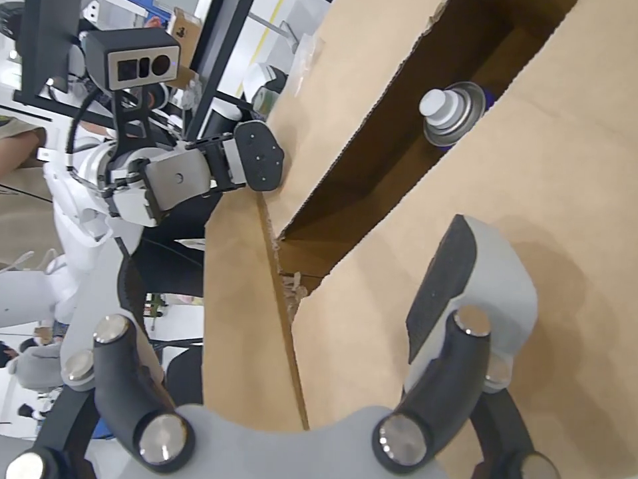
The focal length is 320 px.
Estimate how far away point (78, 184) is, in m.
0.32
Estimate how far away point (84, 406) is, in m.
0.07
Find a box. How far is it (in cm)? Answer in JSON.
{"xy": [599, 160], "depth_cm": 8.8}
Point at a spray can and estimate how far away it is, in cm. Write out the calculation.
Pixel: (451, 111)
Edge pixels: (424, 134), (475, 84)
Size in the image = sqrt((475 - 424)^2 + (134 - 84)^2) = 71 px
Real size: about 4.4 cm
Depth = focal length * real size / size in the image = 320 * 4.4 / 71 = 19.8 cm
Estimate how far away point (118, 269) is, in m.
0.10
